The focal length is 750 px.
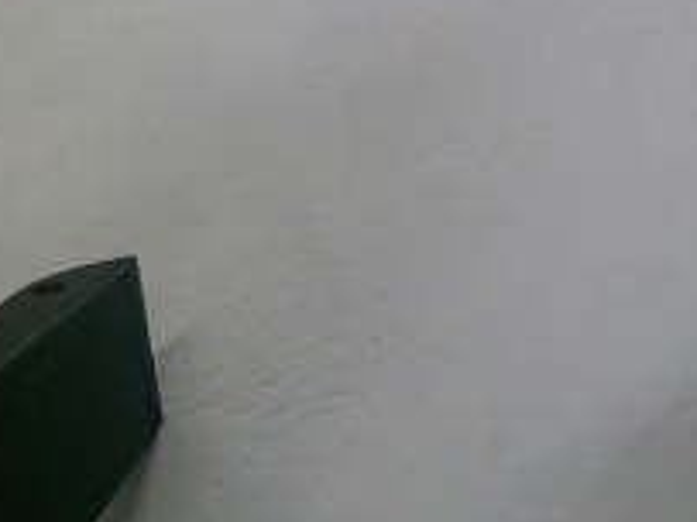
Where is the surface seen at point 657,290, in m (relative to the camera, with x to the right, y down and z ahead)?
(0.043, 0.004, 0.100)

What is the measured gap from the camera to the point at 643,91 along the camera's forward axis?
0.12m

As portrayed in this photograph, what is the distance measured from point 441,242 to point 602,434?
0.04 metres

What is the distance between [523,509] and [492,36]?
7.7 cm

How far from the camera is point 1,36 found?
0.441 ft

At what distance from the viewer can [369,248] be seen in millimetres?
108

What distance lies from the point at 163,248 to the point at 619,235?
2.59 inches

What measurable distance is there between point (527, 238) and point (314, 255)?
3.1cm

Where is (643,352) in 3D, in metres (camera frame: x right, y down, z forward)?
(0.040, 0.012, 0.096)

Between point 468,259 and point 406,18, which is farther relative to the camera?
point 406,18

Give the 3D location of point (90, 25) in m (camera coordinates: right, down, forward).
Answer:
(-0.042, -0.039, 0.134)

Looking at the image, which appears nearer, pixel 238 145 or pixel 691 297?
pixel 691 297

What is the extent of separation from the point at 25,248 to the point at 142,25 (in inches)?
1.71

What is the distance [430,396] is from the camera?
0.316ft

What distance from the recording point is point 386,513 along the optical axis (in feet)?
0.29

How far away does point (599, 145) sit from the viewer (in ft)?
0.37

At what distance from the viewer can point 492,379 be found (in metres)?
0.10

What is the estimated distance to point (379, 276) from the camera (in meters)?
0.11

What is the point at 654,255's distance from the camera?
4.03 inches

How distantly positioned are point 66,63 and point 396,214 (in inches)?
2.40
